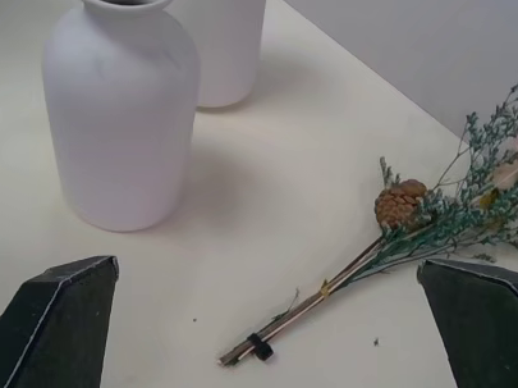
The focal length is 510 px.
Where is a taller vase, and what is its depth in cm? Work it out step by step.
Location: (122, 64)
Edge pixels: (43, 83), (196, 99)
Size in the image = sqrt((196 - 43)^2 + (99 - 83)^2) = 154 px
True size: about 7.3 cm
Depth = focal length * true size / size in the image = 510 * 7.3 / 154 = 24.2 cm
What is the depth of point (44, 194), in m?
0.309
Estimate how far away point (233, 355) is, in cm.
27.2
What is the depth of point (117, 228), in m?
0.302
